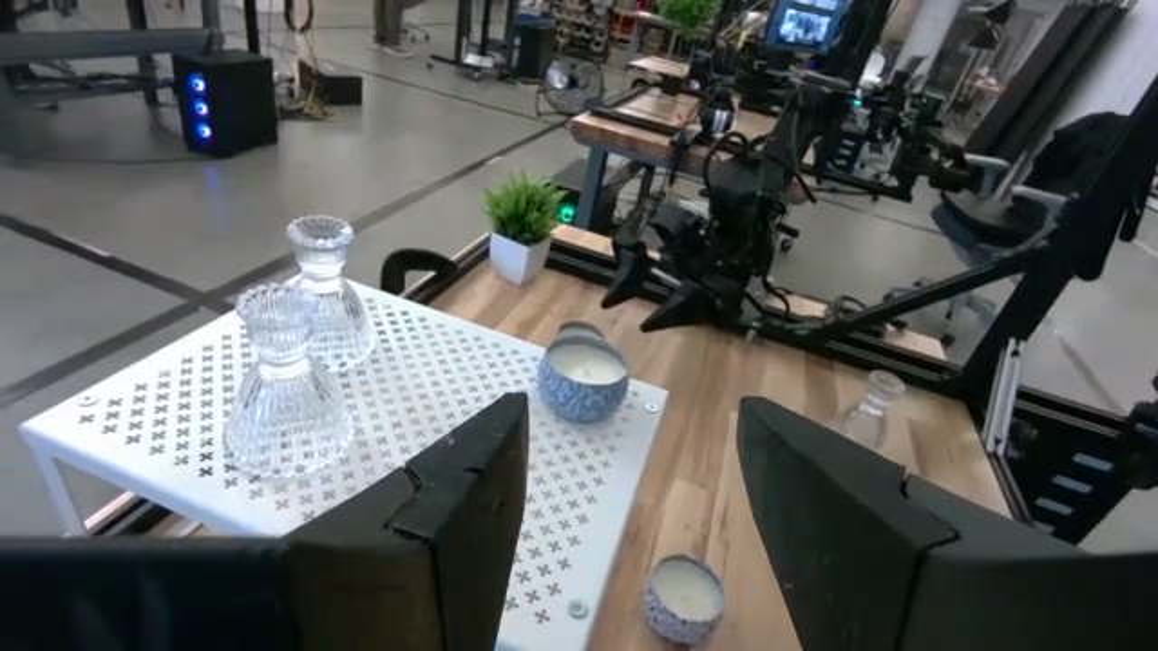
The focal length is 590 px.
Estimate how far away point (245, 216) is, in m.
2.712
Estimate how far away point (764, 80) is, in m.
1.890
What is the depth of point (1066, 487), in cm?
82.5
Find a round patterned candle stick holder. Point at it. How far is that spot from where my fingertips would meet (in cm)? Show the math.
Where the fingertips would meet: pixel (637, 433), depth ~ 11.0 cm
Round patterned candle stick holder: pixel (585, 377), depth ~ 38.8 cm
Forward = object depth - fingertip depth = 38.8 - 11.0 = 27.8 cm
Right of the fingertips ~ -0.9 cm
Down from the fingertips ~ 1.2 cm
Straight-line distance = sqrt(forward**2 + right**2 + down**2) = sqrt(27.8**2 + (-0.9)**2 + 1.2**2) = 27.8 cm
